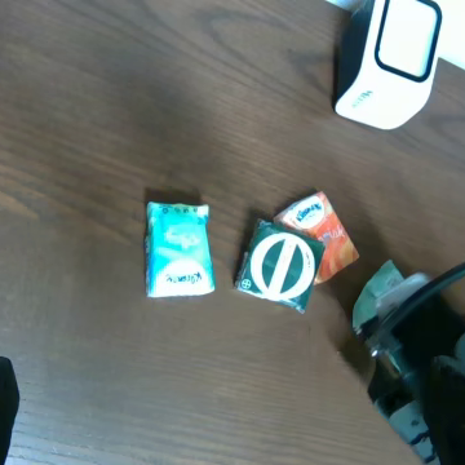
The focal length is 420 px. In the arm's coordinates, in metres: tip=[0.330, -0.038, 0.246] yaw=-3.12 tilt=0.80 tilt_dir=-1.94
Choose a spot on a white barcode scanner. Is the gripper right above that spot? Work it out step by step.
White barcode scanner: pixel (386, 62)
Going straight down, the gripper lands at: (93, 357)
Gap right in the picture ≈ 0.249 m
Gap up in the picture ≈ 0.283 m
Picture right, in the arm's axes = (cos(yaw), sin(yaw)) = (cos(-3.12), sin(-3.12)) = (-1.000, -0.022)
Picture up, in the arm's axes = (-sin(yaw), cos(yaw)) = (0.022, -1.000)
Move = gap right * picture right + gap up * picture up = 0.249 * (-1.000, -0.022) + 0.283 * (0.022, -1.000) = (-0.243, -0.288) m
Goal = tip + move = (0.330, -0.038) + (-0.243, -0.288) = (0.087, -0.326) m
Length of the move = sqrt((-0.243)^2 + (-0.288)^2) = 0.377 m
Lined up (within 0.02 m)? 0.377 >= 0.02, so no
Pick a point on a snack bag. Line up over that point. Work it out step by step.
Snack bag: pixel (309, 215)
Going straight down, the gripper lands at: (93, 357)
Gap right in the picture ≈ 0.180 m
Gap up in the picture ≈ 0.128 m
Picture right, in the arm's axes = (cos(yaw), sin(yaw)) = (cos(-3.12), sin(-3.12)) = (-1.000, -0.022)
Picture up, in the arm's axes = (-sin(yaw), cos(yaw)) = (0.022, -1.000)
Move = gap right * picture right + gap up * picture up = 0.180 * (-1.000, -0.022) + 0.128 * (0.022, -1.000) = (-0.177, -0.132) m
Goal = tip + move = (0.330, -0.038) + (-0.177, -0.132) = (0.153, -0.170) m
Length of the move = sqrt((-0.177)^2 + (-0.132)^2) = 0.221 m
Already lined up (within 0.02 m)? 0.221 >= 0.02, so no
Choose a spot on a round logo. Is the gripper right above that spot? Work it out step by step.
Round logo: pixel (295, 246)
Going straight down, the gripper lands at: (93, 357)
Gap right in the picture ≈ 0.154 m
Gap up in the picture ≈ 0.093 m
Picture right, in the arm's axes = (cos(yaw), sin(yaw)) = (cos(-3.12), sin(-3.12)) = (-1.000, -0.022)
Picture up, in the arm's axes = (-sin(yaw), cos(yaw)) = (0.022, -1.000)
Move = gap right * picture right + gap up * picture up = 0.154 * (-1.000, -0.022) + 0.093 * (0.022, -1.000) = (-0.152, -0.096) m
Goal = tip + move = (0.330, -0.038) + (-0.152, -0.096) = (0.178, -0.134) m
Length of the move = sqrt((-0.152)^2 + (-0.096)^2) = 0.180 m
Lined up (within 0.02 m)? 0.180 >= 0.02, so no
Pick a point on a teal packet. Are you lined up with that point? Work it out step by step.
Teal packet: pixel (180, 264)
Going straight down, the gripper lands at: (93, 357)
Gap right in the picture ≈ 0.057 m
Gap up in the picture ≈ 0.071 m
Picture right, in the arm's axes = (cos(yaw), sin(yaw)) = (cos(-3.12), sin(-3.12)) = (-1.000, -0.022)
Picture up, in the arm's axes = (-sin(yaw), cos(yaw)) = (0.022, -1.000)
Move = gap right * picture right + gap up * picture up = 0.057 * (-1.000, -0.022) + 0.071 * (0.022, -1.000) = (-0.055, -0.072) m
Goal = tip + move = (0.330, -0.038) + (-0.055, -0.072) = (0.275, -0.110) m
Length of the move = sqrt((-0.055)^2 + (-0.072)^2) = 0.091 m
Lined up (within 0.02 m)? 0.091 >= 0.02, so no
